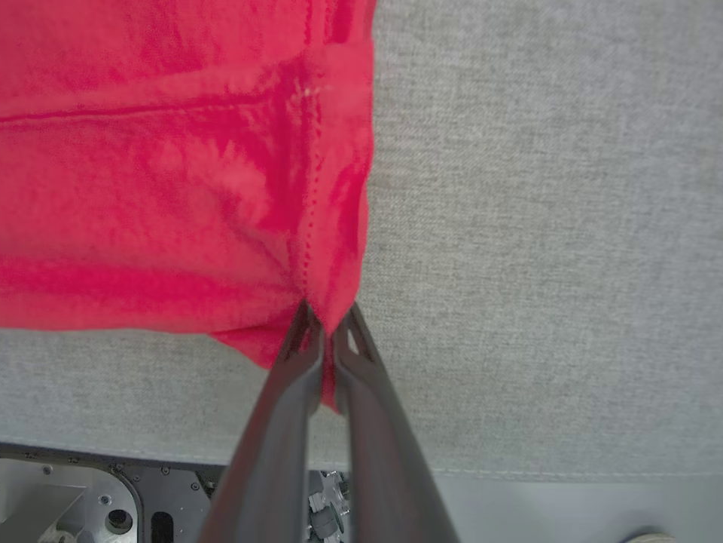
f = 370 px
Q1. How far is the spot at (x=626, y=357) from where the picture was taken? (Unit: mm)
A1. About 138 millimetres.

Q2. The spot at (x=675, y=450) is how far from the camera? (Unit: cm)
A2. About 15 centimetres.

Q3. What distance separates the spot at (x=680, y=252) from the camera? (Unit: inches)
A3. About 5 inches.

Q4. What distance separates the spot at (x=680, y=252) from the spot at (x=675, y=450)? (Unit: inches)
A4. About 3 inches.

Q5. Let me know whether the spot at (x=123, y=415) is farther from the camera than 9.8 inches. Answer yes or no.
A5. No.

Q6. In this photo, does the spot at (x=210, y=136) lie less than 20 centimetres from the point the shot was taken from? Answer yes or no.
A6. Yes.

